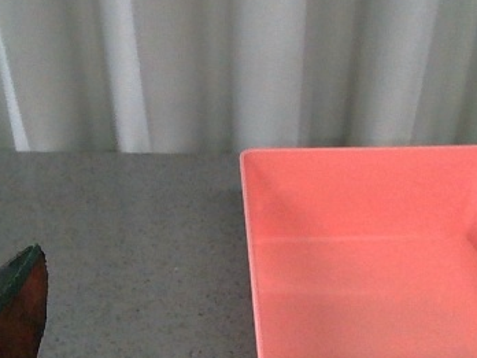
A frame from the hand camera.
How far away along the pointing direction is the bin at 384,328 from the gripper fingertips?
=> about 24.2 cm
how much do we translate the arm in the plane normal to the approach direction to target the bin at 384,328
=> right by 13.0 cm, down by 29.5 cm
